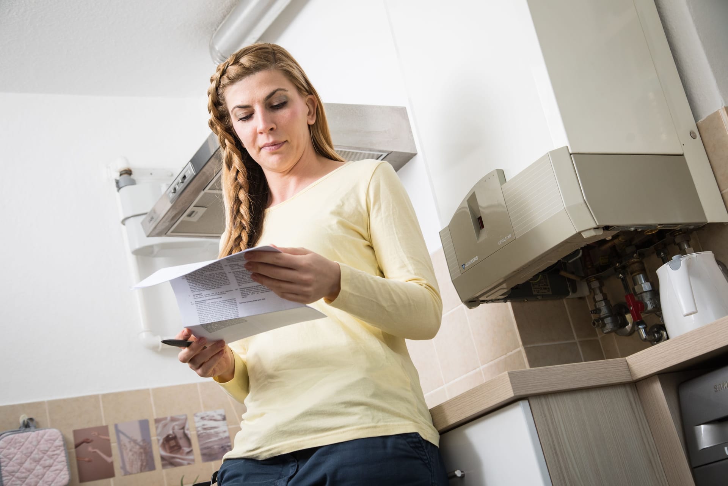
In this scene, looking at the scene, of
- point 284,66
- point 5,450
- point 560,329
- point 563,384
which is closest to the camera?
point 563,384

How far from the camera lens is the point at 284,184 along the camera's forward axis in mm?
1328

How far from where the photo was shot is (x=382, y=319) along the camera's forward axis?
39.6 inches

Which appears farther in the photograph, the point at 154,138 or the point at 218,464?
the point at 154,138

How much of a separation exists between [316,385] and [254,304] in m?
0.20

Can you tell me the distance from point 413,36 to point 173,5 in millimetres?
1445

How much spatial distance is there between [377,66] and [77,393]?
66.1 inches

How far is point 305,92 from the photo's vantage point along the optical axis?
1.38 m

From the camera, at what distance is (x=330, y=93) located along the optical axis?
2.45 m

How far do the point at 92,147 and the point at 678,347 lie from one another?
2704 mm

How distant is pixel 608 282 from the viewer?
1608 millimetres

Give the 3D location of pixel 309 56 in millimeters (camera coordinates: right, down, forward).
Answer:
(-214, -729, 2605)

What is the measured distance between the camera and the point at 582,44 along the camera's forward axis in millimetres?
1318

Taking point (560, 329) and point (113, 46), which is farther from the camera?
point (113, 46)

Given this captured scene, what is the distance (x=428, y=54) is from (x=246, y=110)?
0.55m

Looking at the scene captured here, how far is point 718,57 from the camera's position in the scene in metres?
1.40

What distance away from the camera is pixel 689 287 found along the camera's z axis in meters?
1.21

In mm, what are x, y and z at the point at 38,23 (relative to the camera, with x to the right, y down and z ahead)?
(-1300, -874, 2656)

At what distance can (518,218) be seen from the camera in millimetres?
1332

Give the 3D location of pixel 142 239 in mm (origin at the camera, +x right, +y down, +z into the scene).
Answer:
(-938, -15, 2822)

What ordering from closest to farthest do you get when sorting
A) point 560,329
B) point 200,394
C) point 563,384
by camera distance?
1. point 563,384
2. point 560,329
3. point 200,394

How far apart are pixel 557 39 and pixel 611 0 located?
201 mm

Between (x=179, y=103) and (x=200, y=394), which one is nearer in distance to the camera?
(x=200, y=394)
